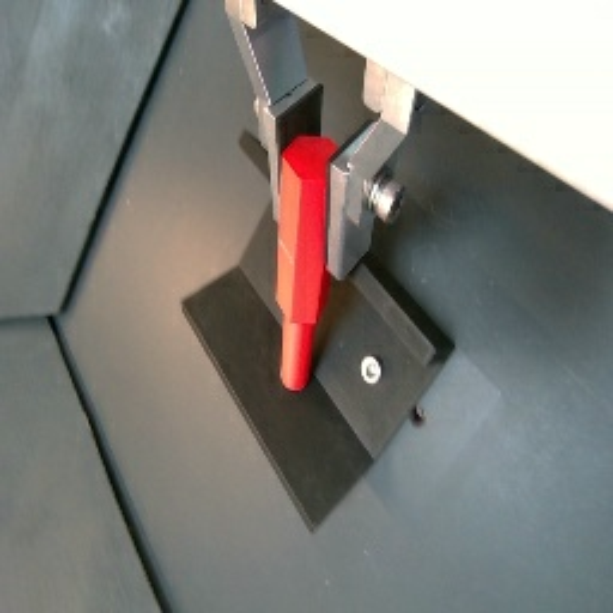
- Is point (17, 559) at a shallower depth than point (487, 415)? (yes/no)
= no
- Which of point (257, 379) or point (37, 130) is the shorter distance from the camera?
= point (257, 379)
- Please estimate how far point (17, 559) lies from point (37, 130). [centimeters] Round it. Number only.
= 24
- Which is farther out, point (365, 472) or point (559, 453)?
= point (365, 472)
